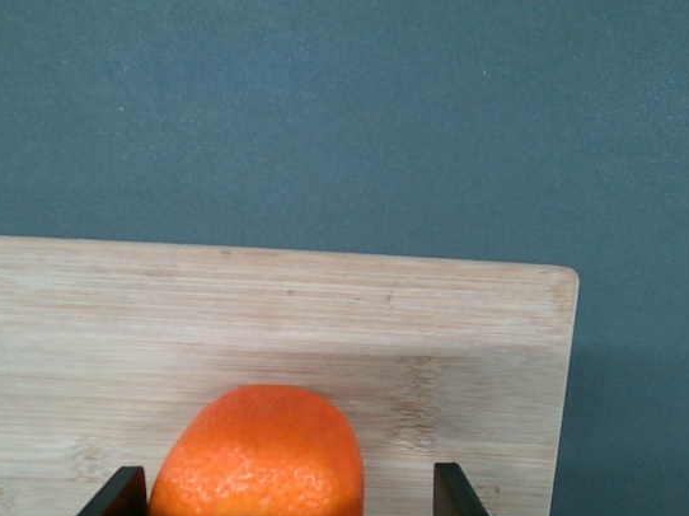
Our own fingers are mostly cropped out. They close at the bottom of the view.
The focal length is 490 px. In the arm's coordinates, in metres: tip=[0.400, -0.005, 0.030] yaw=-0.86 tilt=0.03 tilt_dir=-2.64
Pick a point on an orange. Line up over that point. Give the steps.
Orange: at (258, 496)
Going straight down, the gripper lands at: (292, 496)
Error right in the image ≈ -0.005 m
Error up in the image ≈ 0.017 m
Image right, in the arm's axes = (cos(yaw), sin(yaw)) = (cos(-0.86), sin(-0.86)) = (0.652, -0.758)
Image up, in the arm's axes = (-sin(yaw), cos(yaw)) = (0.758, 0.652)
Move = error right * image right + error up * image up = -0.005 * (0.652, -0.758) + 0.017 * (0.758, 0.652) = (0.010, 0.015) m
Target = tip + move = (0.400, -0.005) + (0.010, 0.015) = (0.410, 0.010) m
Distance to move = sqrt(0.010^2 + 0.015^2) = 0.018 m
Already lined up (within 0.02 m)? 0.018 < 0.02, so yes
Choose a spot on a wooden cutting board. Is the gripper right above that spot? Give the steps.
Wooden cutting board: at (69, 356)
Going straight down, the gripper lands at: (292, 496)
Error right in the image ≈ -0.083 m
Error up in the image ≈ 0.045 m
Image right, in the arm's axes = (cos(yaw), sin(yaw)) = (cos(-0.86), sin(-0.86)) = (0.652, -0.758)
Image up, in the arm's axes = (-sin(yaw), cos(yaw)) = (0.758, 0.652)
Move = error right * image right + error up * image up = -0.083 * (0.652, -0.758) + 0.045 * (0.758, 0.652) = (-0.020, 0.092) m
Target = tip + move = (0.400, -0.005) + (-0.020, 0.092) = (0.380, 0.087) m
Distance to move = sqrt((-0.020)^2 + 0.092^2) = 0.094 m
Lined up (within 0.02 m)? 0.094 >= 0.02, so no
